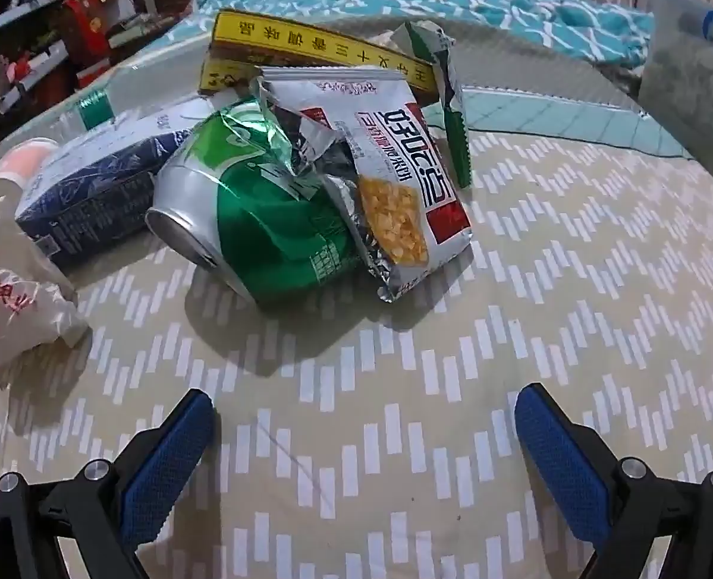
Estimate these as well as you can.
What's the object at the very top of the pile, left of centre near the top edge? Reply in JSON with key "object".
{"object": "yellow box with Chinese characters"}
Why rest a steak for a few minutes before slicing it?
Resting helps the meat hold on to its juices, so less runs out when you cut it.
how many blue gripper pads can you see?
There are two blue gripper pads.
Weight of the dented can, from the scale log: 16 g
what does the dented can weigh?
16 g
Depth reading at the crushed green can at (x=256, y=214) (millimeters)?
About 85 millimetres.
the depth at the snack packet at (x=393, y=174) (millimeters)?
About 107 millimetres.
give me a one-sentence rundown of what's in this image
A gripper with two blue-padded fingers faces a small pile of packaging, including a dented can, a snack packet and some boxes, on a beige surface with a pattern of white dashes.
